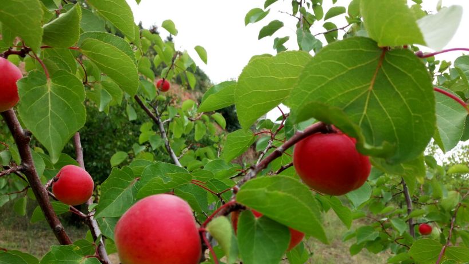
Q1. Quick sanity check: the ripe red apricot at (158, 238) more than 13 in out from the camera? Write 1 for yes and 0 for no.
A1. 0

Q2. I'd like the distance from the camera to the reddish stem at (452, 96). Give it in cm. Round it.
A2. 28 cm

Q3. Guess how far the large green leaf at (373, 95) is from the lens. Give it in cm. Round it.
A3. 25 cm

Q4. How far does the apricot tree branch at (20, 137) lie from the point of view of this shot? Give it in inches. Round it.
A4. 15 in

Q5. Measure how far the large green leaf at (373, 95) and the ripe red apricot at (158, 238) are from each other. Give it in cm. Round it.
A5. 14 cm

